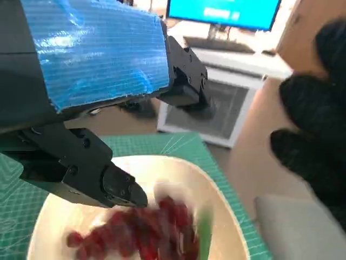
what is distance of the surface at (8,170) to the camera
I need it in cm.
34.0 centimetres

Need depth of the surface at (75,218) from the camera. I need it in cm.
27.4 centimetres

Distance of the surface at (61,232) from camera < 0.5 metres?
Yes

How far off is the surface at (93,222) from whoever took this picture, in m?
0.285 metres

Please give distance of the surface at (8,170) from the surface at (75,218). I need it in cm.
16.3 centimetres

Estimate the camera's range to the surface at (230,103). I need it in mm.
1497 millimetres

